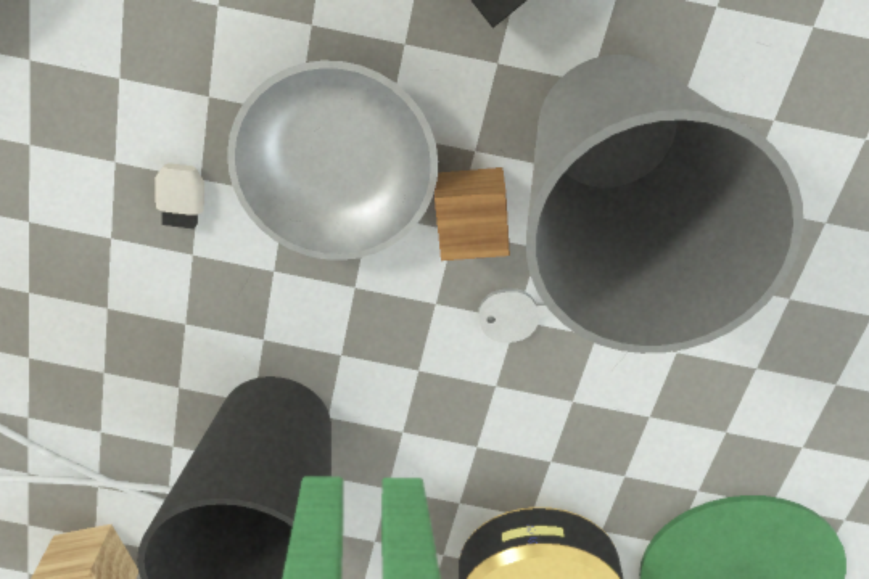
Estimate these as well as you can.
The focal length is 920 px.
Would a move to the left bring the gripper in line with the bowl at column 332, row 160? Yes.
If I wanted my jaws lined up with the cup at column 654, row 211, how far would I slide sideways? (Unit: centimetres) 11.3 right
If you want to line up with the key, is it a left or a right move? right
